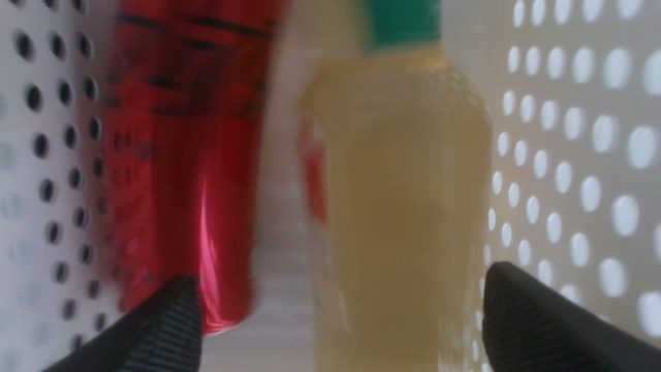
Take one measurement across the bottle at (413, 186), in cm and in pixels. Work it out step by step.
Physical size ≈ 7.7 cm
Endpoints: (307, 186), (486, 186)
Size in the image = 486 - 307 = 179 px
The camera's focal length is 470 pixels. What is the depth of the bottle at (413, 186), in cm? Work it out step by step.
Distance = focal length * physical size / size in the image = 470 * 7.7 / 179 = 20.2 cm
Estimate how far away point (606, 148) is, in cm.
19.0
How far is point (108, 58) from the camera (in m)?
0.18
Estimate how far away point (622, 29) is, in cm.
17.8
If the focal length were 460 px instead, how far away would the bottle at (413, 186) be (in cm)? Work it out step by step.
Distance = focal length * physical size / size in the image = 460 * 7.7 / 179 = 19.8 cm
